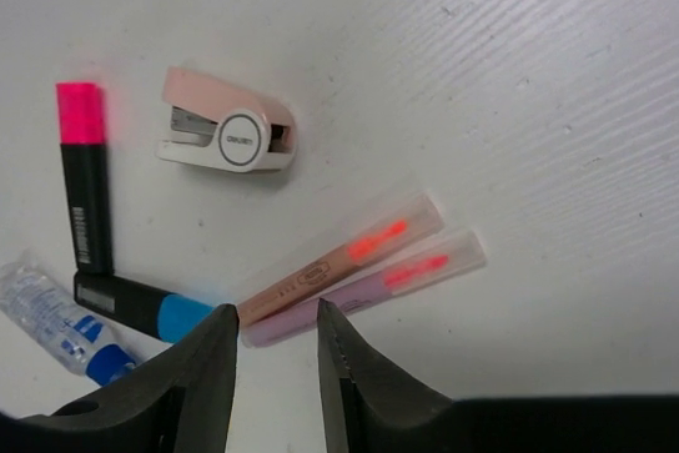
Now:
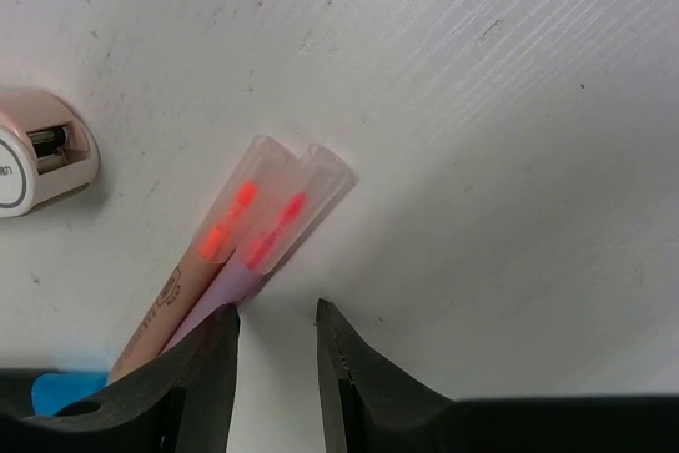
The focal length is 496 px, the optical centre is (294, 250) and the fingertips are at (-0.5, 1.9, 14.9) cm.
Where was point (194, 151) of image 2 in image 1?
[365, 174]
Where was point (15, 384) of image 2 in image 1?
[145, 295]
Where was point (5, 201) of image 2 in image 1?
[235, 160]
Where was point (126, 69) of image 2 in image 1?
[342, 106]
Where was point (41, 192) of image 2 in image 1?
[259, 163]
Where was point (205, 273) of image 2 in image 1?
[344, 270]
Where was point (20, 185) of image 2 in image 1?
[252, 154]
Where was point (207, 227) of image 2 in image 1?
[361, 237]
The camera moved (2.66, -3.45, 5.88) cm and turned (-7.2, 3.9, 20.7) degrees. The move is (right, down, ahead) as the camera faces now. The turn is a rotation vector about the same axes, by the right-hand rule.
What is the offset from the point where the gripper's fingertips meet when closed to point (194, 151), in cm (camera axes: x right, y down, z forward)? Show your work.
Same point in image 1: (365, 174)
Lens distortion: small
Without the rotation = (365, 174) rotated by (7.2, -3.9, -20.7) degrees = (290, 96)
Shift in x = 290 - 194 = 96 px
Pixels from centre = 290 - 294 = -4 px
Depth = (focal length * move right - pixels from centre * move ahead) / shift = (496 * 2.66 - (-4) * 5.88) / 96 = (1319.36 - (-23.52)) / 96 = 1342.88 / 96 = 14.0 cm
Right of the camera = (x - centre x) * depth / focal length = (194 - 294) * 14.0 / 496 = -2.8 cm
Down from the camera = (y - centre y) * depth / focal length = (151 - 250) * 14.0 / 496 = -2.8 cm
Offset = (right, down, depth) - fingertips = (-2.8, -2.8, 14.0) - (-0.5, 1.9, 14.9) = (-2.3, -4.7, -0.9) cm
If I closed now, would that point be between the fingertips? no
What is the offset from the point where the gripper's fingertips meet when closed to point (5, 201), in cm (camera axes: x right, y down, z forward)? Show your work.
Same point in image 1: (235, 160)
Lens distortion: small
Without the rotation = (235, 160) rotated by (7.2, -3.9, -20.7) degrees = (158, 128)
Shift in x = 158 - 5 = 153 px
Pixels from centre = 158 - 294 = -136 px
Depth = (focal length * move right - pixels from centre * move ahead) / shift = (496 * 2.66 - (-136) * 5.88) / 153 = (1319.36 - (-799.68)) / 153 = 2119.04 / 153 = 13.8 cm
Right of the camera = (x - centre x) * depth / focal length = (5 - 294) * 13.8 / 496 = -8.0 cm
Down from the camera = (y - centre y) * depth / focal length = (201 - 250) * 13.8 / 496 = -1.4 cm
Offset = (right, down, depth) - fingertips = (-8.0, -1.4, 13.8) - (-0.5, 1.9, 14.9) = (-7.5, -3.3, -1.1) cm
If I closed now, would that point be between the fingertips? no
